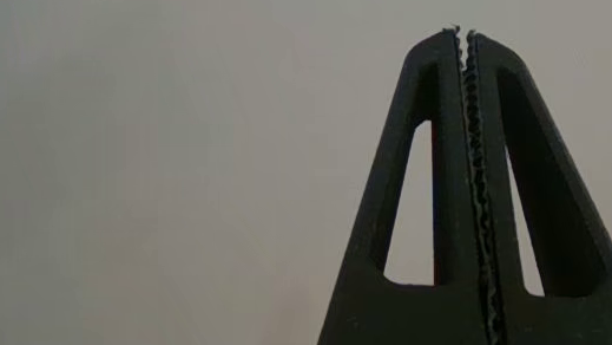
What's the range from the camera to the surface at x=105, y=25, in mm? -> 352 mm
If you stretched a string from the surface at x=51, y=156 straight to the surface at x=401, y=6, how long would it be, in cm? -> 22.4 cm
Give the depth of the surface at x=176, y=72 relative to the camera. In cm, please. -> 36.4 cm
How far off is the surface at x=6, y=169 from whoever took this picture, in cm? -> 44.8 cm
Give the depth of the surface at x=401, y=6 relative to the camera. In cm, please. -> 30.9 cm
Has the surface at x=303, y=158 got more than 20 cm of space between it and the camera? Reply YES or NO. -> YES
